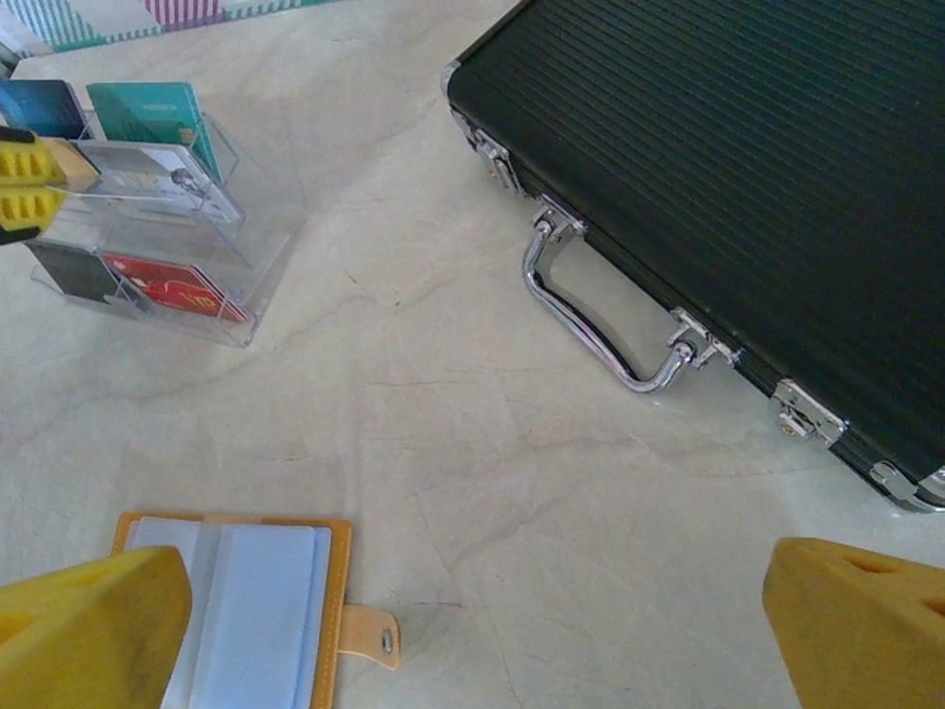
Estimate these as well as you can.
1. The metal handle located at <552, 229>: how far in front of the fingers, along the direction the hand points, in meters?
around 0.225 m
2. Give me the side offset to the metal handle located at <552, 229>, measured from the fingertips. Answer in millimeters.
right 42 mm
